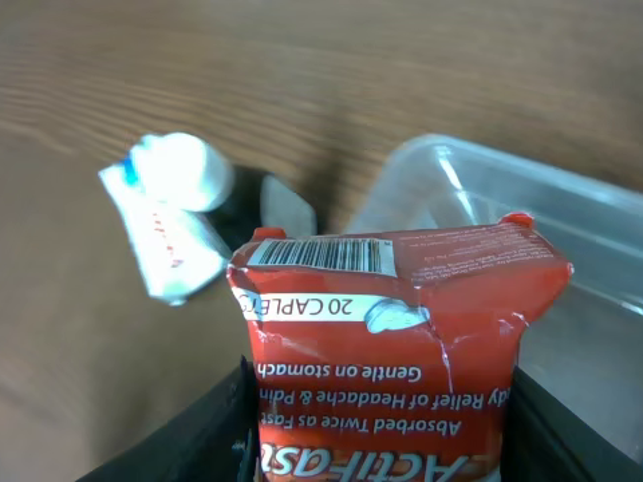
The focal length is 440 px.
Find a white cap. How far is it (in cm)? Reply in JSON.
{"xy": [186, 176], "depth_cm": 17.8}
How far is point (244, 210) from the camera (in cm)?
20.6
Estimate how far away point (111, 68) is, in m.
0.412
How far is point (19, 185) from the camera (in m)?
0.400
